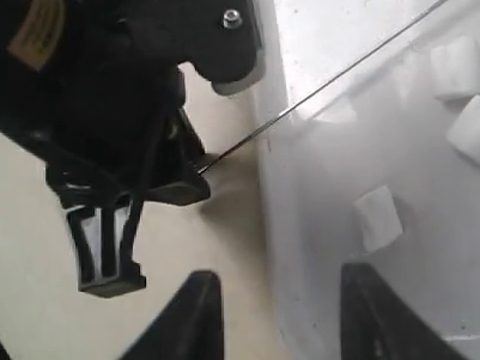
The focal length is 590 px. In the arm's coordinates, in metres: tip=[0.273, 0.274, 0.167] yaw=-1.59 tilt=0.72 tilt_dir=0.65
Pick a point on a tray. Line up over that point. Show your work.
Tray: pixel (267, 190)
Spot straight below the gripper: (453, 292)
Gap right in the picture ≈ -0.094 m
Gap up in the picture ≈ 0.050 m
Picture right, in the arm's axes = (cos(yaw), sin(yaw)) = (cos(-1.59), sin(-1.59)) = (-0.019, -1.000)
Picture up, in the arm's axes = (-sin(yaw), cos(yaw)) = (1.000, -0.019)
Move = gap right × picture right + gap up × picture up = -0.094 × (-0.019, -1.000) + 0.050 × (1.000, -0.019) = (0.052, 0.093) m
Target = tip + move = (0.273, 0.274) + (0.052, 0.093) = (0.325, 0.367) m
Distance to move = √(0.052² + 0.093²) = 0.107 m
Lined up before the move (within 0.02 m)? 0.107 ≥ 0.02, so no
